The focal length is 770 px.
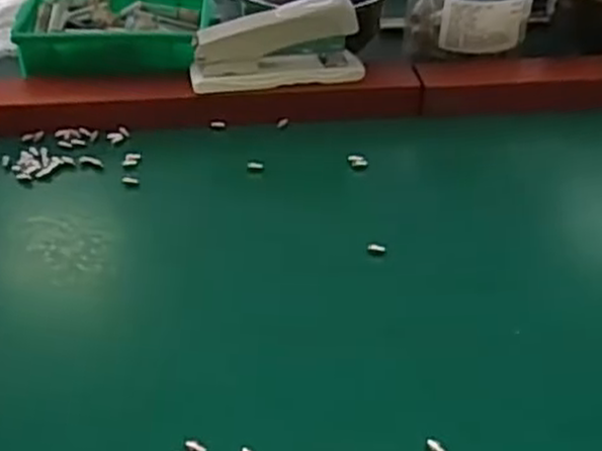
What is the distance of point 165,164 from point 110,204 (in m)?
0.053

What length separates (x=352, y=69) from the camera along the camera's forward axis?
577 millimetres

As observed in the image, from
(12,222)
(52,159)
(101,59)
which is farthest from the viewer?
(101,59)

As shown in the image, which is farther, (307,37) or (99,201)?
(307,37)

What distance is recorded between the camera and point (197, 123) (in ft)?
1.839

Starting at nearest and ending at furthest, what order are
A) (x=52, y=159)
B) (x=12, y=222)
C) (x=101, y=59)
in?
(x=12, y=222) → (x=52, y=159) → (x=101, y=59)

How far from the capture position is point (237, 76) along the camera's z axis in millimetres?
553

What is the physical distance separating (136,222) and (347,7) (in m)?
0.212

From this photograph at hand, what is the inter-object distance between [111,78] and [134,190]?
130mm

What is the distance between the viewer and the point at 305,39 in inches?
21.73

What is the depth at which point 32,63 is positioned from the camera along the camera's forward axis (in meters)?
0.573

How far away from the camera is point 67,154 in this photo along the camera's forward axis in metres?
0.529

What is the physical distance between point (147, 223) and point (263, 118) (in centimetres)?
13.2

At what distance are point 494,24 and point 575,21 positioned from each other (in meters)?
0.100

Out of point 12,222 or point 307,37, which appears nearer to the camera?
point 12,222

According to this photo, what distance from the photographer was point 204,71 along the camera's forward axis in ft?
1.807

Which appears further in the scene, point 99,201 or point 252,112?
point 252,112

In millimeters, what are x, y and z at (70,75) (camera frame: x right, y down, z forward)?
(-177, -115, 592)

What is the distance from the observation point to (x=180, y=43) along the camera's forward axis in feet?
1.860

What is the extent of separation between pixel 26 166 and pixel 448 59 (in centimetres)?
35.6

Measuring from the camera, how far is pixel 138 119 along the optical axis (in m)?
0.562

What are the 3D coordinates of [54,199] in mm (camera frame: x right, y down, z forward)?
(-160, -17, 495)

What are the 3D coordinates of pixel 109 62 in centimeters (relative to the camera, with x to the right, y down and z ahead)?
(-14.3, -12.2, 57.7)
